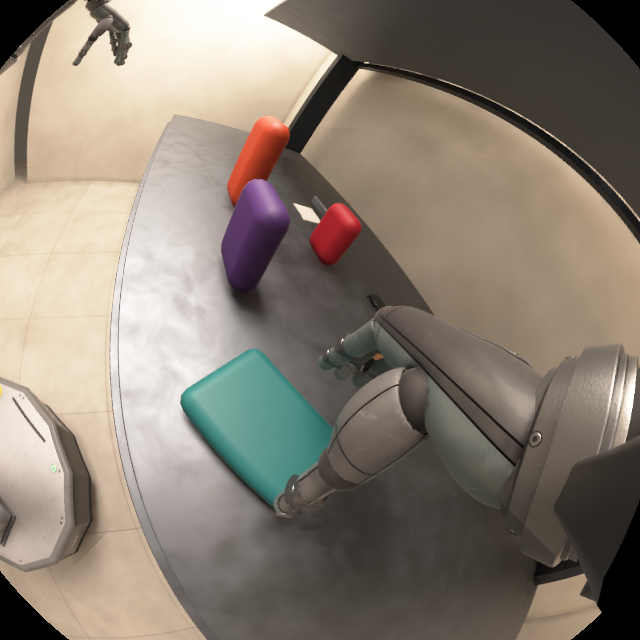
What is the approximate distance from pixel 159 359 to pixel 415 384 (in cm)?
26.3

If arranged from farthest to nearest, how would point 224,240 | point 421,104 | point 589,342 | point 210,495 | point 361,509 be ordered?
point 421,104 → point 589,342 → point 224,240 → point 361,509 → point 210,495

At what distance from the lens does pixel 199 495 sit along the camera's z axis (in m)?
0.171

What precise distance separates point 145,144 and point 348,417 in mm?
2254

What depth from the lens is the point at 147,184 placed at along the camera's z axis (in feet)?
1.270

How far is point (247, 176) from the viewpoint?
1.389ft

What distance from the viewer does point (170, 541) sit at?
0.125 m

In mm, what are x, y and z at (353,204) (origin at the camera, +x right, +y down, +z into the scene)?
(162, -557, 1086)

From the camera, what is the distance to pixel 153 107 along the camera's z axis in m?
0.997

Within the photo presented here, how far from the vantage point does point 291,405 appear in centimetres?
25.3

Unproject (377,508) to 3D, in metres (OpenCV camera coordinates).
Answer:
(0.076, 0.249, 0.251)

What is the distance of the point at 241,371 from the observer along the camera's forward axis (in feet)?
0.807

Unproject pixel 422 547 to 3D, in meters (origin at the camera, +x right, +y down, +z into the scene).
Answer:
(0.153, 0.339, 0.229)

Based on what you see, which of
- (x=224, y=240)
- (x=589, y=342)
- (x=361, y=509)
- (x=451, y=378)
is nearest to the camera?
(x=451, y=378)

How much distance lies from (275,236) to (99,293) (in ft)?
3.868

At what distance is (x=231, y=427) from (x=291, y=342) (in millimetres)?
171

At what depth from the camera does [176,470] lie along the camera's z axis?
175mm

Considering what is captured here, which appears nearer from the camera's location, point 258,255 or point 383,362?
point 383,362

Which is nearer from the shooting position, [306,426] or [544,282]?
[306,426]

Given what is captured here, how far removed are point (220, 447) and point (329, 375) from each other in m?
0.197

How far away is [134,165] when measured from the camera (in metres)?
1.295

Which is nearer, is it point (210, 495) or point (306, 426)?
point (210, 495)

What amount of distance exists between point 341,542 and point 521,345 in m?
0.724
